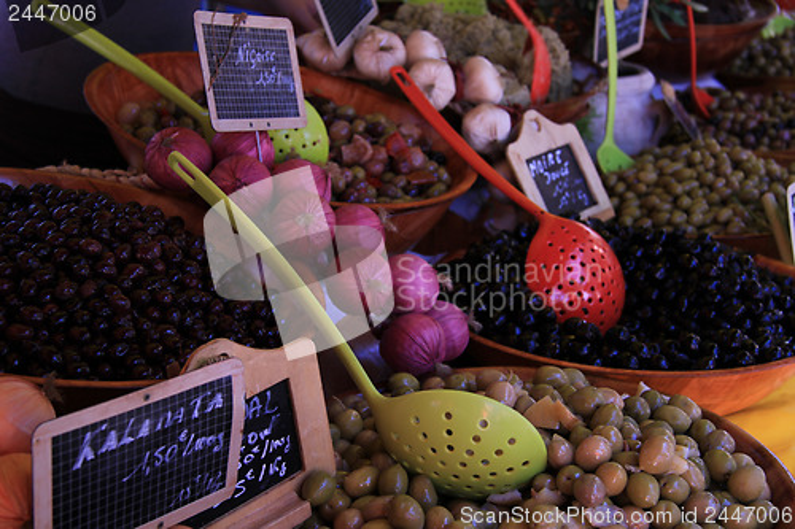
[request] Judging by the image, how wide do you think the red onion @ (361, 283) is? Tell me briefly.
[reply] Probably around 6.0 cm.
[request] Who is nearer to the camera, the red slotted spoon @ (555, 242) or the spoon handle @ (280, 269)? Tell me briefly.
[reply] The spoon handle, by the look of it.
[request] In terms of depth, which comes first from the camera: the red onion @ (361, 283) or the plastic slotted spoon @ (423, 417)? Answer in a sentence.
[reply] The plastic slotted spoon is closer.
